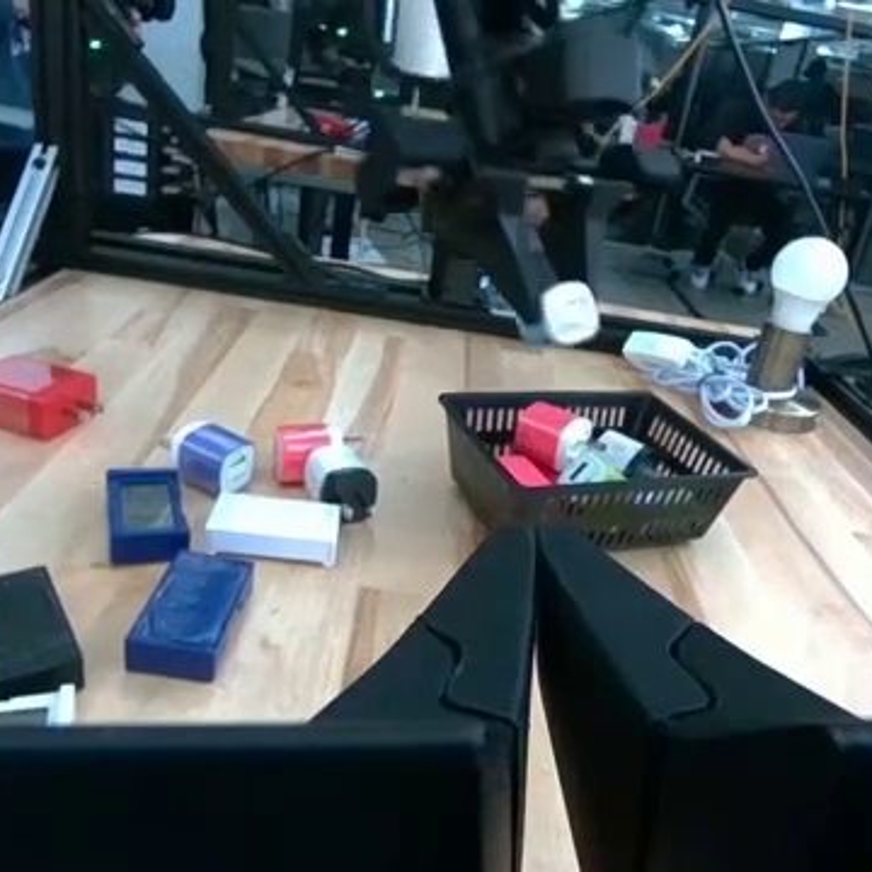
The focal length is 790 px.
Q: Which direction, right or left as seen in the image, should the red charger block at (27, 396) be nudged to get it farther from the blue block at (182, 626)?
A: left
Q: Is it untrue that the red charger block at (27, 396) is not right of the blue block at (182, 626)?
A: no
